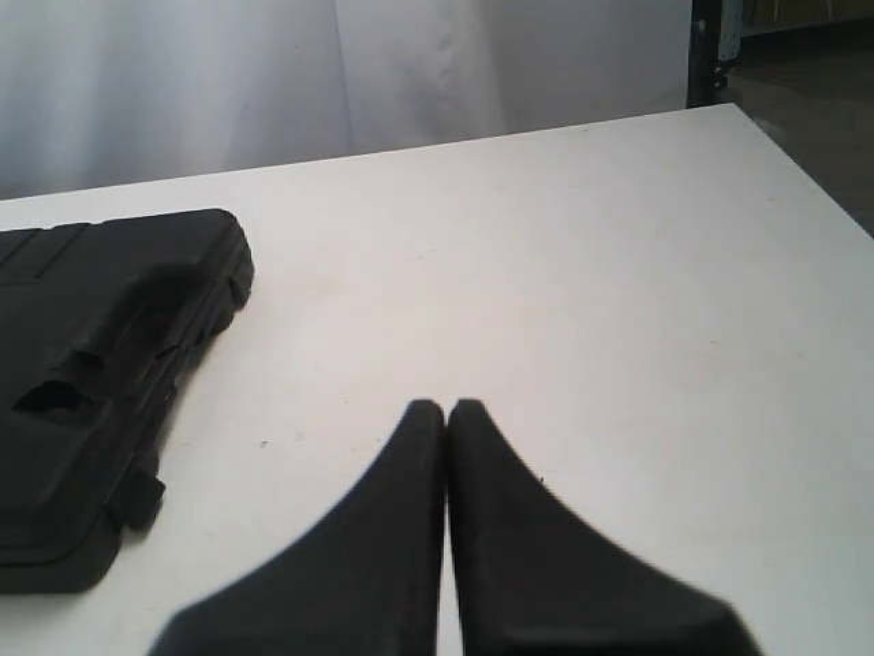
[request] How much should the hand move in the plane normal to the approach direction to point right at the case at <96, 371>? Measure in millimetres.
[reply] Go 186 millimetres to the left and 94 millimetres down.
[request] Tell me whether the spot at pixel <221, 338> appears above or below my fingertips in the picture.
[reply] In the picture, the spot at pixel <221, 338> is above the fingertips.
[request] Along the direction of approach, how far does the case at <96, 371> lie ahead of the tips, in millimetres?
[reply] Still 239 millimetres.
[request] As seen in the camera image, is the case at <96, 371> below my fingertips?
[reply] No.
